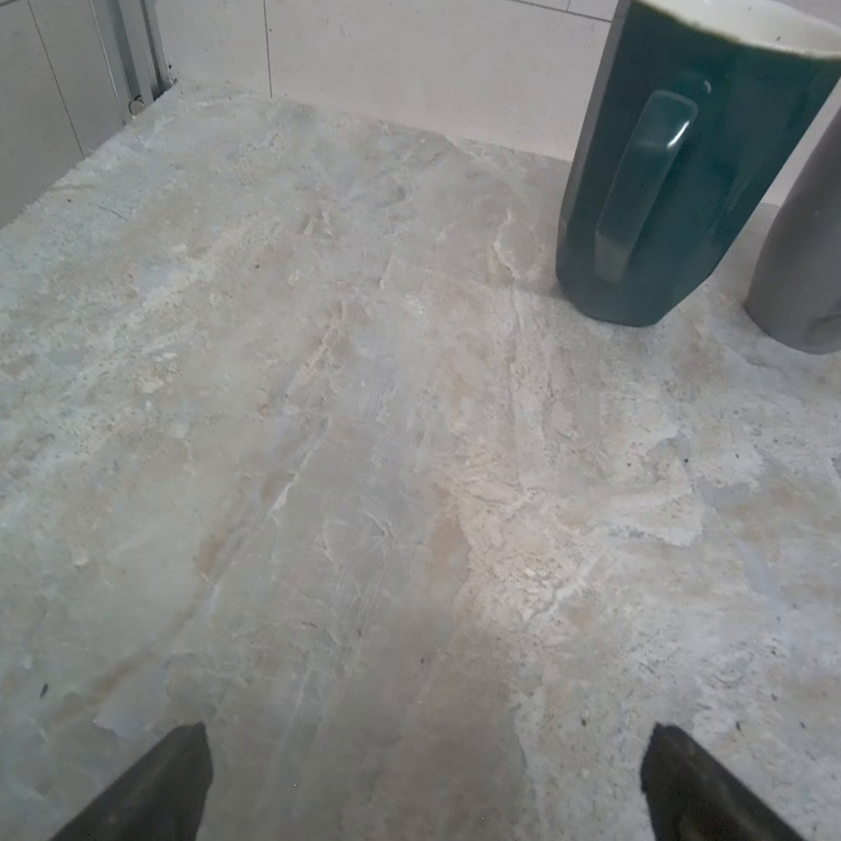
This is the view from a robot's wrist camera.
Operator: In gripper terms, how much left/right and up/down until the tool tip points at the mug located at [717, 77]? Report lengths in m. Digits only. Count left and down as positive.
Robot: (-0.101, -0.120)
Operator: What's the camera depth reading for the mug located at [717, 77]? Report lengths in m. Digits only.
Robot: 0.168
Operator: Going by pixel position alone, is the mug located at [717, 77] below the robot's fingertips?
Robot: no
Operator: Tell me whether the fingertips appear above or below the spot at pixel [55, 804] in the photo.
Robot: above
